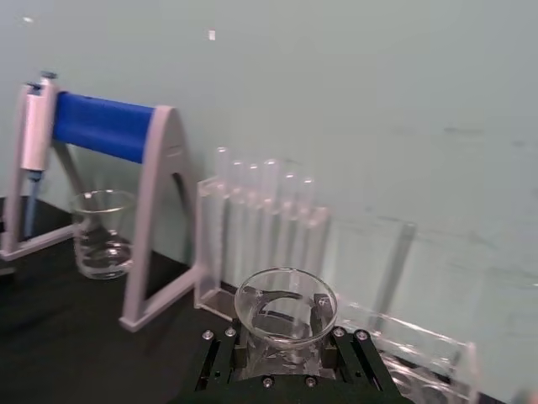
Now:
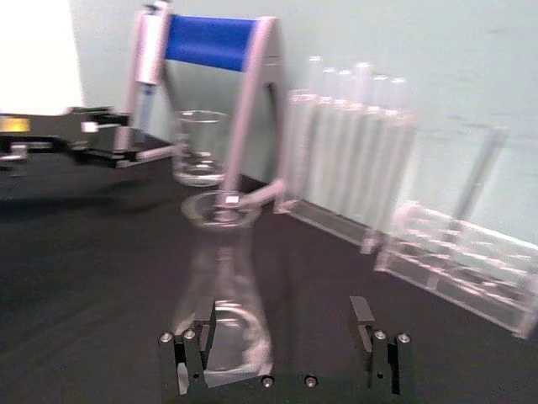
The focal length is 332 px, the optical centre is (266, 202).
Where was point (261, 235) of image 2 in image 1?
[175, 345]
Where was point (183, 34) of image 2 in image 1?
[74, 116]
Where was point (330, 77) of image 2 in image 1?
[240, 169]
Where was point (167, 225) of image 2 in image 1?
[57, 348]
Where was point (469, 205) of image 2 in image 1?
[390, 295]
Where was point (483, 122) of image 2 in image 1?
[394, 216]
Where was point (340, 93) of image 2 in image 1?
[252, 186]
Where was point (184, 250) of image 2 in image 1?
[75, 388]
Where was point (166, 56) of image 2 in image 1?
[54, 139]
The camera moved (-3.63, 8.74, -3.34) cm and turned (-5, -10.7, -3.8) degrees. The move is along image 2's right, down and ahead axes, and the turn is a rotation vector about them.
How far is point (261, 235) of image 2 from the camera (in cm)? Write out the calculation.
Match in image 1: (175, 345)
Lens distortion: small
Corrected for the turn = (175, 345) rotated by (5, 10.7, 3.8) degrees = (233, 304)
Shift in y = 304 - 235 = 69 px
Pixels from centre = 304 - 202 = 102 px
Depth = (focal length · move down - pixels from centre · move ahead) / shift = (332 · 8.74 - 102 · (-3.34)) / 69 = (2901.68 - (-340.68)) / 69 = 3242.36 / 69 = 47.0 cm
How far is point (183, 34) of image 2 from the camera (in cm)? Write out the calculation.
Match in image 1: (74, 116)
Lens distortion: small
Corrected for the turn = (74, 116) rotated by (5, 10.7, 3.8) degrees = (152, 83)
Shift in y = 83 - 34 = 49 px
Pixels from centre = 83 - 202 = -119 px
Depth = (focal length · move down - pixels from centre · move ahead) / shift = (332 · 8.74 - (-119) · (-3.34)) / 49 = (2901.68 - 397.46) / 49 = 2504.22 / 49 = 51.1 cm
